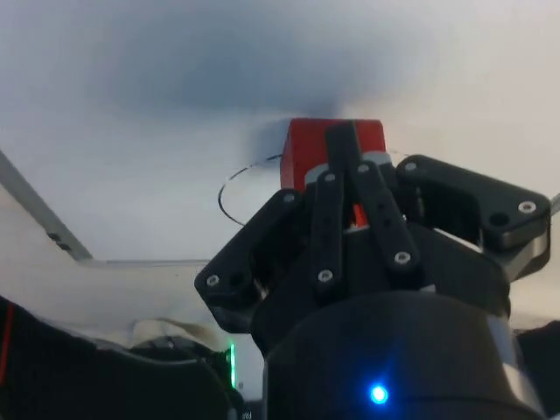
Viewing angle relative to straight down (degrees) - 68 deg
